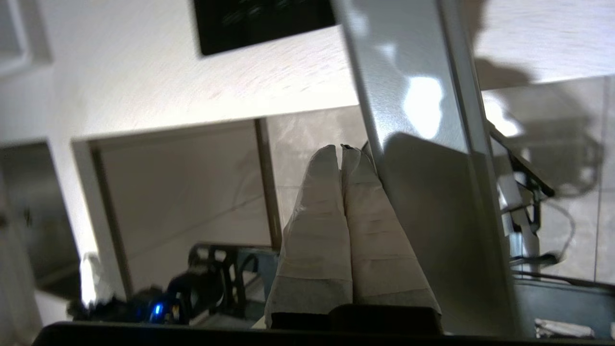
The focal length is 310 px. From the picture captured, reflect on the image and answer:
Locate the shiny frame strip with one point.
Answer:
(418, 159)

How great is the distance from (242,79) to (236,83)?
0.015 m

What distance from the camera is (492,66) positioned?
0.311m

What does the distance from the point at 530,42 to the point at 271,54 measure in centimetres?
29.1

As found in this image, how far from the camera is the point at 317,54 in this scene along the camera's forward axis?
38.4cm

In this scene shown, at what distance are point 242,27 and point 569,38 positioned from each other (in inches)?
14.47

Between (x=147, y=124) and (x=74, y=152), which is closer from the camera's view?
(x=147, y=124)

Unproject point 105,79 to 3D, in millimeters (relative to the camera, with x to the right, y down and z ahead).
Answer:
(-400, -186, 603)

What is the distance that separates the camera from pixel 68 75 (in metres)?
0.662

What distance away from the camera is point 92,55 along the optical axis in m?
0.605

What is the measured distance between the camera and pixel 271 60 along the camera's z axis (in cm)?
41.6

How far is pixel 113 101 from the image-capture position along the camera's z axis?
0.610 meters

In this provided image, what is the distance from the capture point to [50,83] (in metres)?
0.707

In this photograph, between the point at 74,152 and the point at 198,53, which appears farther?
the point at 74,152

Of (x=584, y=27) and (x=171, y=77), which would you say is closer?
(x=584, y=27)

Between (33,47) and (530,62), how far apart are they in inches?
37.49

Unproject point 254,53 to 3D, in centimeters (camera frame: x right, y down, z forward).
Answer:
(-7.5, -16.7, 42.6)

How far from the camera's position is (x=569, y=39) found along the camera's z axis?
281 millimetres
